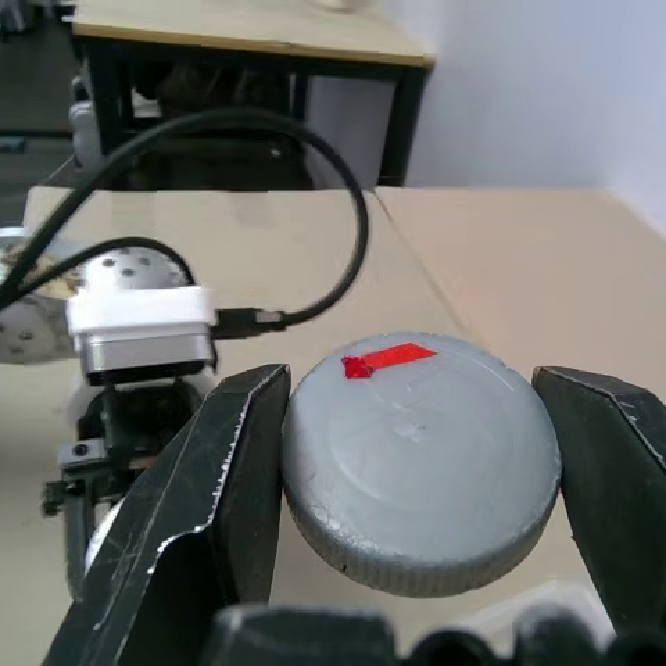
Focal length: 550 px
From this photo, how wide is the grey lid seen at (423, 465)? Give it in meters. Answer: Side to side, the width of the grey lid seen at (423, 465) is about 0.043 m.
